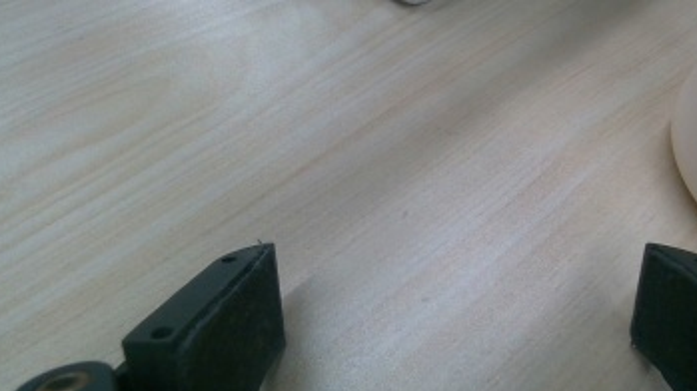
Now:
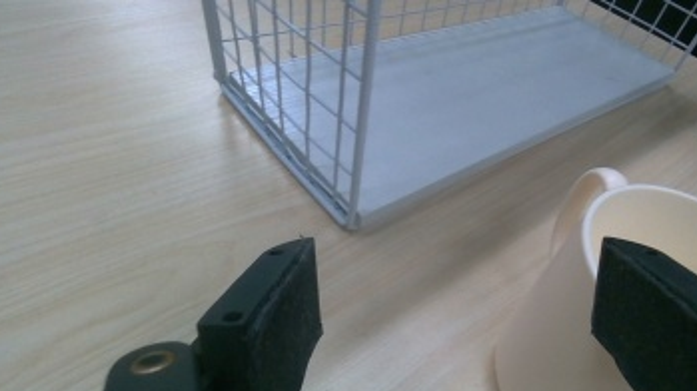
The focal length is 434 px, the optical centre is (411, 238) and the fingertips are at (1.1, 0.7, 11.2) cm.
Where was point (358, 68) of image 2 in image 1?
out of view
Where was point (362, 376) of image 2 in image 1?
[458, 184]
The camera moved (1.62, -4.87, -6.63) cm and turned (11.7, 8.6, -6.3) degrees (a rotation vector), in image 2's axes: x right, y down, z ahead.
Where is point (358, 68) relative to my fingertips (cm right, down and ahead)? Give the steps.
In image 1: out of view, so can't triangulate
Depth by eye ~ 32.0 cm
Right of the camera = (x - centre x) * depth / focal length = (358 - 411) * 32.0 / 434 = -3.9 cm
Down from the camera = (y - centre y) * depth / focal length = (68 - 238) * 32.0 / 434 = -12.5 cm
From the fingertips = (right, down, depth) - fingertips = (-3.9, -12.5, 32.0) - (1.1, 0.7, 11.2) = (-5.0, -13.2, 20.8) cm
Would closing now pinch that exact spot? no
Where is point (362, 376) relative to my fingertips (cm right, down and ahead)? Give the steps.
In image 1: (458, 184)
Lens distortion: small
With the camera's turn undone = (458, 184) rotated by (-11.7, -8.6, 6.3) degrees = (393, 275)
Parallax in y = 275 - 376 = -101 px
Pixels from centre = 275 - 238 = 37 px
Depth = (focal length * move down - pixels from centre * move ahead) / parallax = (434 * (-4.87) - 37 * (-6.63)) / (-101) = (-2113.58 - (-245.31)) / (-101) = -1868.27 / (-101) = 18.5 cm
Right of the camera = (x - centre x) * depth / focal length = (362 - 411) * 18.5 / 434 = -2.1 cm
Down from the camera = (y - centre y) * depth / focal length = (376 - 238) * 18.5 / 434 = 5.9 cm
From the fingertips = (right, down, depth) - fingertips = (-2.1, 5.9, 18.5) - (1.1, 0.7, 11.2) = (-3.2, 5.2, 7.3) cm
Would closing now pinch that exact spot? no
